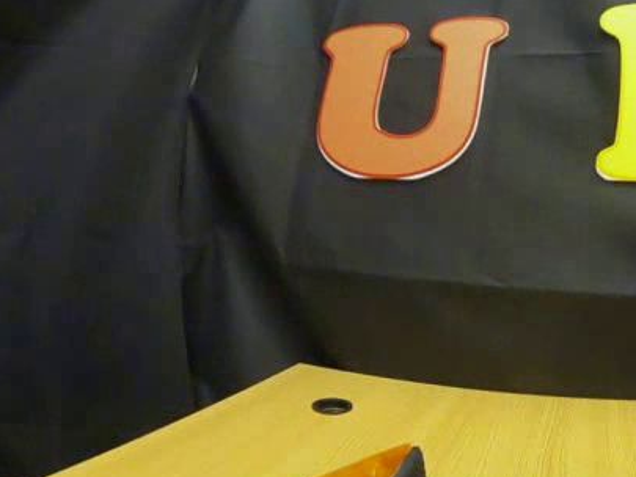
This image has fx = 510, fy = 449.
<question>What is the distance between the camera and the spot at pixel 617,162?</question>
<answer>54.1 cm</answer>
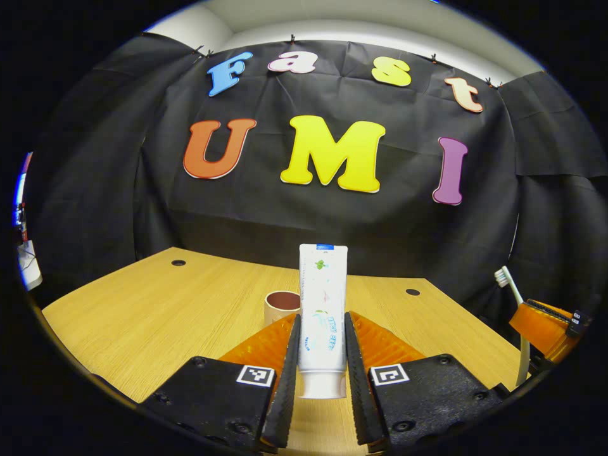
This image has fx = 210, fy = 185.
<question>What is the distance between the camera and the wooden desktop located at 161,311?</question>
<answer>33.8 cm</answer>
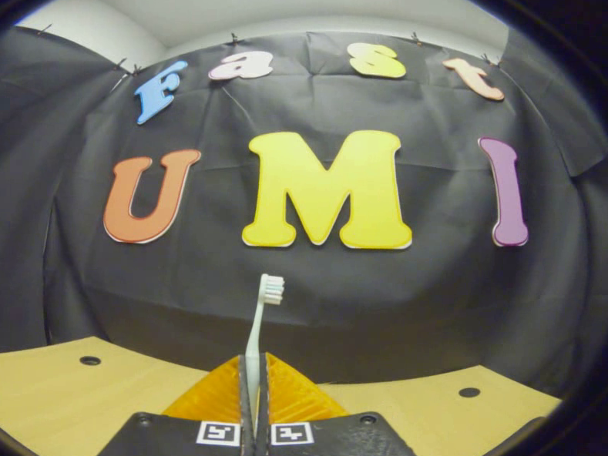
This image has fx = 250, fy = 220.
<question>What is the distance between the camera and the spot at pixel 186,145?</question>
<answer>64.5 cm</answer>
